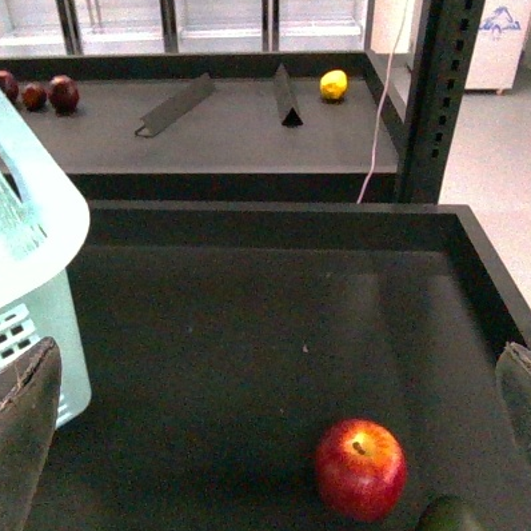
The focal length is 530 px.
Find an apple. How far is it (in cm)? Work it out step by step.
Location: (358, 467)
Endpoints: (361, 419), (361, 520)
Apparent size = 520 - 419 = 101 px
Real size: about 8.2 cm
Distance from the camera = focal length * real size / apparent size = 530 * 8.2 / 101 = 43.0 cm
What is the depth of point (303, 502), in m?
0.484
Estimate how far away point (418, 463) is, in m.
0.513
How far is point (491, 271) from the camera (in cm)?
66.1
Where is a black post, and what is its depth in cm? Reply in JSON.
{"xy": [442, 63], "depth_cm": 67.7}
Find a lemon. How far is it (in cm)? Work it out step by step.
Location: (335, 83)
Endpoints: (334, 70), (334, 103)
Apparent size = 103 - 70 = 33 px
Real size: about 8.7 cm
Distance from the camera = focal length * real size / apparent size = 530 * 8.7 / 33 = 139.7 cm
